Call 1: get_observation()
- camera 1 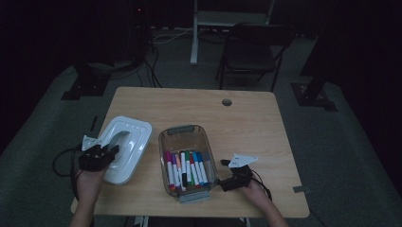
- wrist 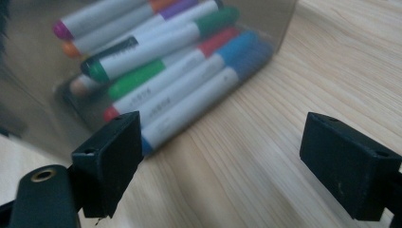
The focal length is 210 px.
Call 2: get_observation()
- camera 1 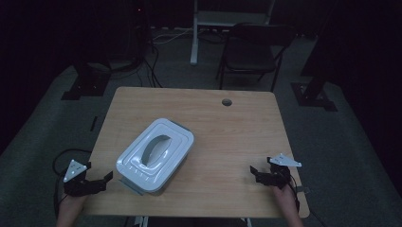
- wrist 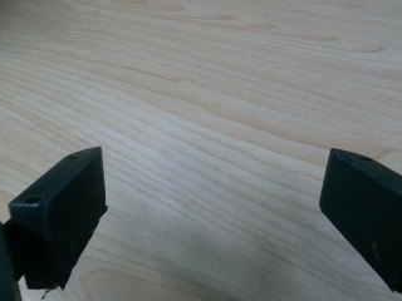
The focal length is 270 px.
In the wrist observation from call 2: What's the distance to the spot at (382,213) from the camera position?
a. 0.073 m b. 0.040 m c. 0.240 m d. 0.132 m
a.
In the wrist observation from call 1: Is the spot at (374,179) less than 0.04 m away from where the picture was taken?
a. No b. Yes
a.
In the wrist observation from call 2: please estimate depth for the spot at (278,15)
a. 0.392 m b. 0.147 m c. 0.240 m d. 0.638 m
c.
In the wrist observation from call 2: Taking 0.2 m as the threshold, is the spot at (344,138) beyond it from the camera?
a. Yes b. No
b.
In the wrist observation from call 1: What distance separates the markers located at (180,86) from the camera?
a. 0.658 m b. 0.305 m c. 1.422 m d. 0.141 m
d.
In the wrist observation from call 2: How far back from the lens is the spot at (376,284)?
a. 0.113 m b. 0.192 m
a.
